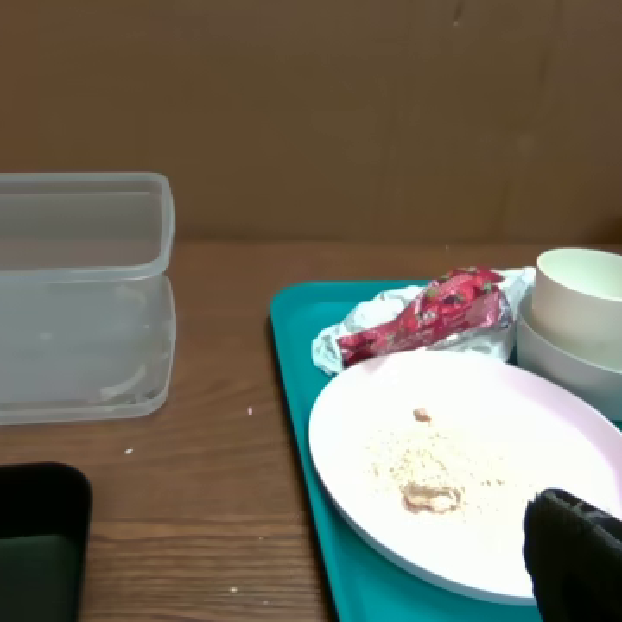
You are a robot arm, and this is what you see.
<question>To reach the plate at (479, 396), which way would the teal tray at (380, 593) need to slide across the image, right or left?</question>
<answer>Right</answer>
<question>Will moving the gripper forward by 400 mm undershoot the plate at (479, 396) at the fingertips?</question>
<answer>No</answer>
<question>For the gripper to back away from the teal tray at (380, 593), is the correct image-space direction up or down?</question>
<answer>Up</answer>
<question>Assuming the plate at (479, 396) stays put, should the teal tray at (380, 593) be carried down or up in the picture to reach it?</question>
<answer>Up</answer>
